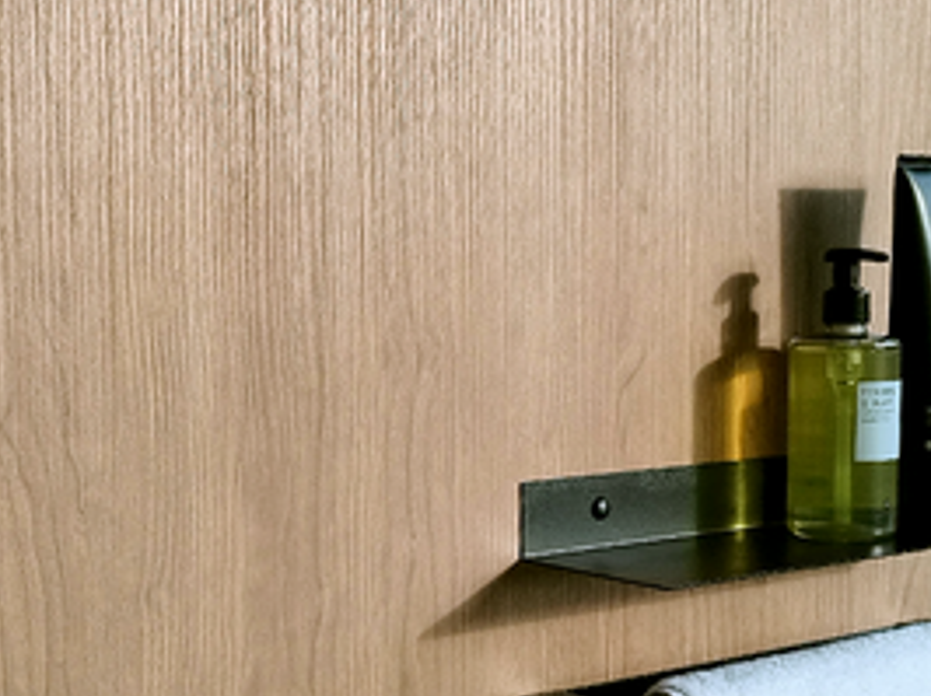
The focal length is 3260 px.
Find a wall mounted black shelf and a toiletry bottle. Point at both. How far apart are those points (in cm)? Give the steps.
Wall mounted black shelf: pixel (698, 529), depth ≈ 180.2 cm
Toiletry bottle: pixel (845, 417), depth ≈ 179.1 cm
Difference in the image plane ≈ 10.0 cm
Depth difference = 180.2 - 179.1 = 1.1 cm
Straight-line distance = √(difference in the image plane² + depth difference²) = √(10.0² + 1.1²) = 10.1 cm
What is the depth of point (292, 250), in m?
1.610
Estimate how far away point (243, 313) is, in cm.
159.8
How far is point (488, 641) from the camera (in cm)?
172.3
